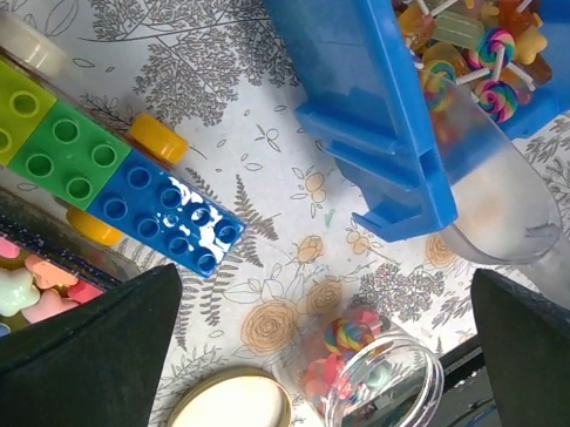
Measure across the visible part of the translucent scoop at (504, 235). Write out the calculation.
Actual size ≈ 5.0 cm
Endpoints: (470, 261), (553, 200)
Size in the image = √((553 - 470)² + (261 - 200)²) = 103 px
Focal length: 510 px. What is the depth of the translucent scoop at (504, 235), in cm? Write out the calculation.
Distance from the camera = focal length × actual size / size in the image = 510 × 5.0 / 103 = 24.8 cm
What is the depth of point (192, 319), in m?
0.297
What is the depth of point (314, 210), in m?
0.313
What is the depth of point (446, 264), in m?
0.390
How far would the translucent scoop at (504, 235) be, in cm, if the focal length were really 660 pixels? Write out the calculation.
Distance from the camera = focal length × actual size / size in the image = 660 × 5.0 / 103 = 32.0 cm
